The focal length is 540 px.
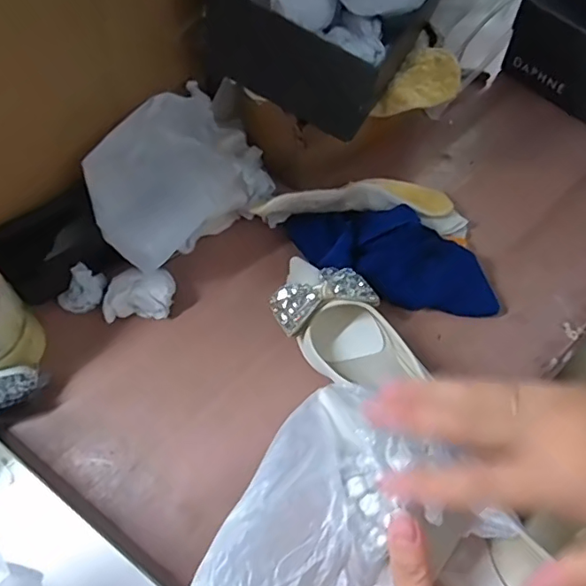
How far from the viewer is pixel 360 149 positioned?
1.977 ft

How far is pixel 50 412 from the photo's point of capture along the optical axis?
1.552 feet

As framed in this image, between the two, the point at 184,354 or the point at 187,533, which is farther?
the point at 184,354

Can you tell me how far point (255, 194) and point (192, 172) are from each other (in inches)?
3.13

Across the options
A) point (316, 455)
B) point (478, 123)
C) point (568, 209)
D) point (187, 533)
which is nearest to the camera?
point (316, 455)

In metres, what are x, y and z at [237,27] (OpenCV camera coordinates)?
(-0.046, -0.222, 0.457)

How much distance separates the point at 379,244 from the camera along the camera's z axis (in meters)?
0.520

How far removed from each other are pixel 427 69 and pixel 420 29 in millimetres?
54

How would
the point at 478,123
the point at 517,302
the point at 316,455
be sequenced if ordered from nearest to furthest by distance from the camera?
the point at 316,455
the point at 517,302
the point at 478,123

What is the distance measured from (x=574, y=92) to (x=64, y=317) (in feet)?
1.996

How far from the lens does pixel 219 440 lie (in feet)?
1.534

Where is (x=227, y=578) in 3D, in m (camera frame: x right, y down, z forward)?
(-0.029, 0.128, 0.244)

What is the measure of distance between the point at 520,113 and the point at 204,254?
1.390 ft

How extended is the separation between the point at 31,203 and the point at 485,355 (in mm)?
442

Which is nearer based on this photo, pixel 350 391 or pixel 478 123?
pixel 350 391

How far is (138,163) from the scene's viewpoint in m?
0.483

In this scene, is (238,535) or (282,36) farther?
(282,36)

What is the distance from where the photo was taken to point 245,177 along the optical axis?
0.537 m

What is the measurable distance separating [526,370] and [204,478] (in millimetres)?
299

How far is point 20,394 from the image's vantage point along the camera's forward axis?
0.455 meters

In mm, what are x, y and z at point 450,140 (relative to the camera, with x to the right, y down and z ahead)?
(185, -180, 643)

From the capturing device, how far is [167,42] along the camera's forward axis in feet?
1.598

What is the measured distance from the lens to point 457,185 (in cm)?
60.4
